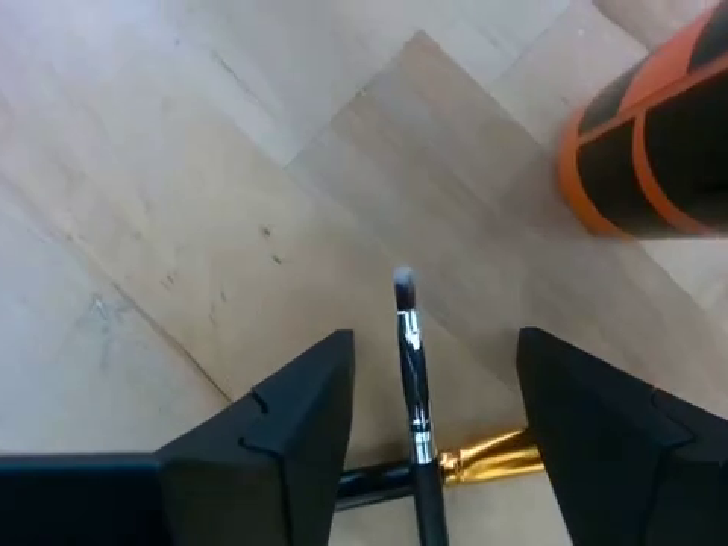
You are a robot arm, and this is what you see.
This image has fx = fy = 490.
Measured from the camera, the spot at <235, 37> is 108 mm away.
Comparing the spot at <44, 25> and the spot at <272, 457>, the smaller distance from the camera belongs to the spot at <272, 457>.
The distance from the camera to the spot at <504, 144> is 105 mm.
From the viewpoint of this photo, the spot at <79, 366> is 114 mm away.
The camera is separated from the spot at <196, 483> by 39 mm.
